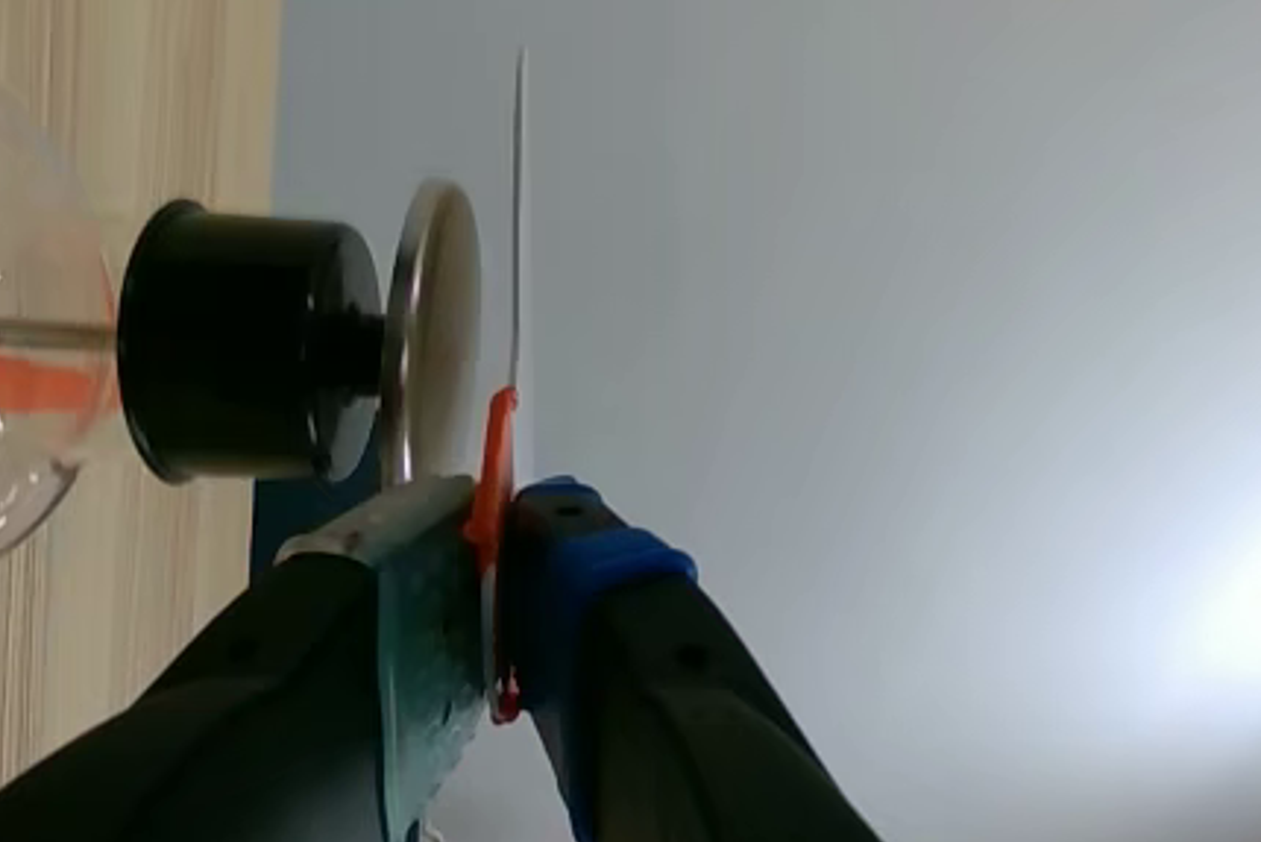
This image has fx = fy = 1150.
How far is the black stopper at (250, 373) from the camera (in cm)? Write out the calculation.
Real size ≈ 3.5 cm
Edges: (250, 218), (250, 476)
Size in pixels = 476 - 218 = 258 px
Distance = focal length × real size / size in pixels = 1150 × 3.5 / 258 = 15.6 cm
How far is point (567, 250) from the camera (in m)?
1.176
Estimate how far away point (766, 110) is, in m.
1.019
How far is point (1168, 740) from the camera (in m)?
2.108
